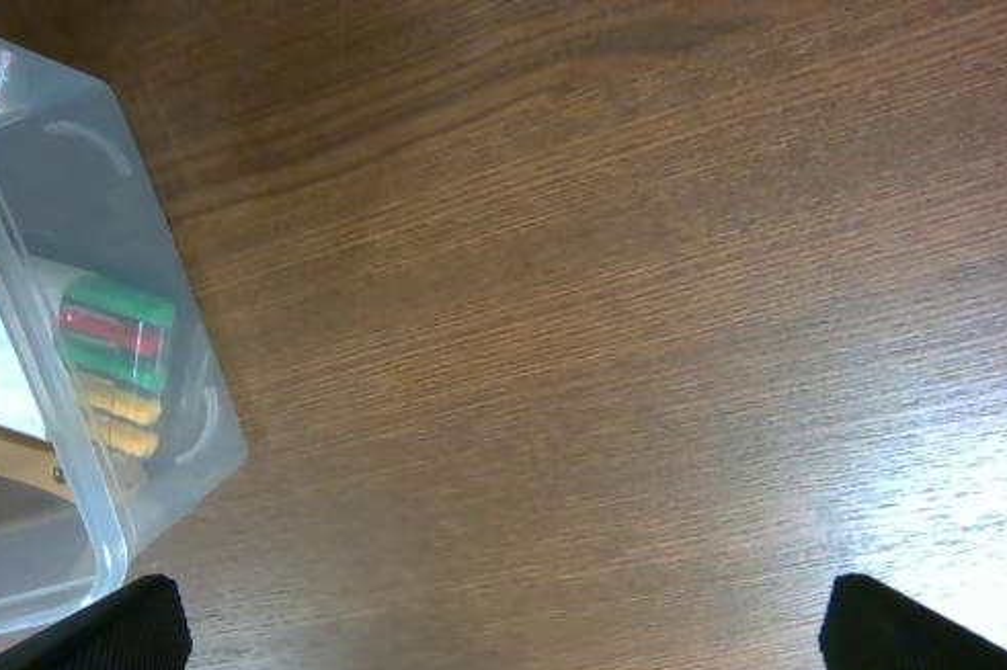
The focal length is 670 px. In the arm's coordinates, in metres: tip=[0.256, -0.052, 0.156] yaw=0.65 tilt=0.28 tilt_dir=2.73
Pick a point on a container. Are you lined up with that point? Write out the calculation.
Container: pixel (33, 378)
Going straight down, the gripper lands at: (556, 376)
Error right in the image ≈ -0.135 m
Error up in the image ≈ 0.014 m
Image right, in the arm's axes = (cos(yaw), sin(yaw)) = (cos(0.65), sin(0.65)) = (0.796, 0.605)
Image up, in the arm's axes = (-sin(yaw), cos(yaw)) = (-0.605, 0.796)
Move = error right × image right + error up × image up = -0.135 × (0.796, 0.605) + 0.014 × (-0.605, 0.796) = (-0.116, -0.071) m
Target = tip + move = (0.256, -0.052) + (-0.116, -0.071) = (0.140, -0.123) m
Length of the move = √((-0.116)² + (-0.071)²) = 0.136 m
Lined up (within 0.02 m)? 0.136 ≥ 0.02, so no
